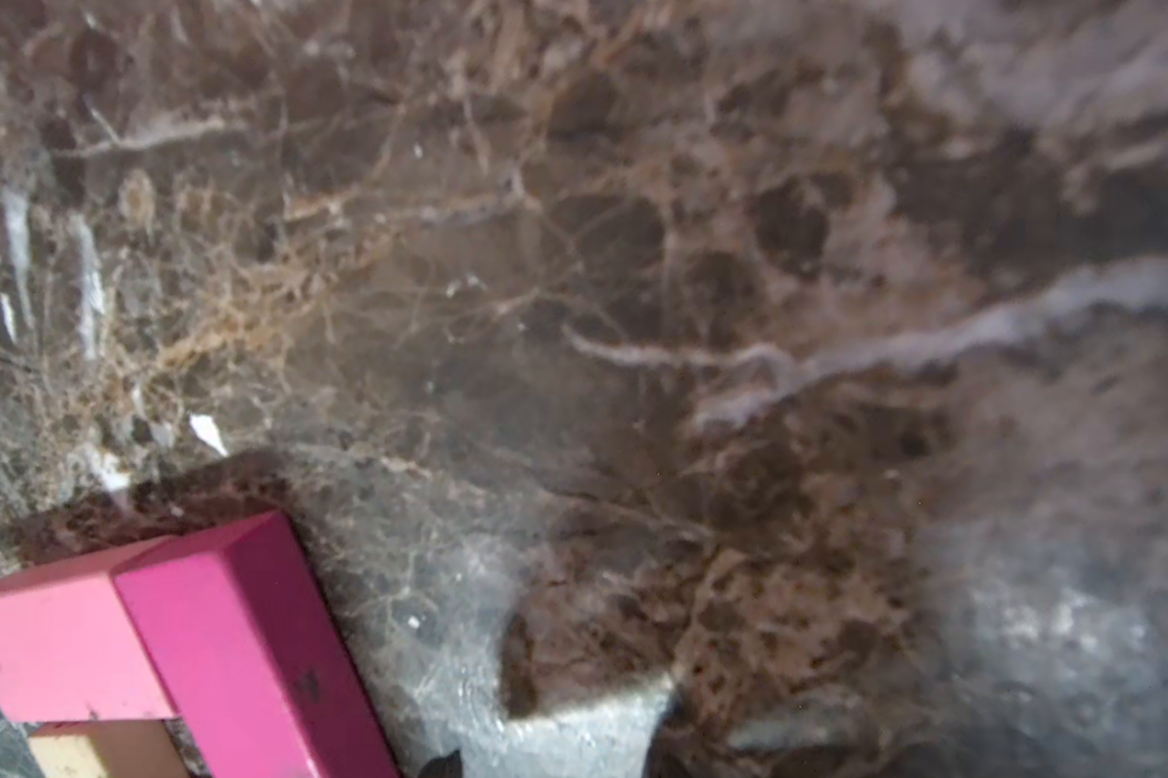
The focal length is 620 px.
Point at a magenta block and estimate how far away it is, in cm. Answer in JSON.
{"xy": [224, 603], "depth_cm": 9.7}
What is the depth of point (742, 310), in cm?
7.1
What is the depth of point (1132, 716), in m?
0.07
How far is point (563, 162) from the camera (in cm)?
7.3
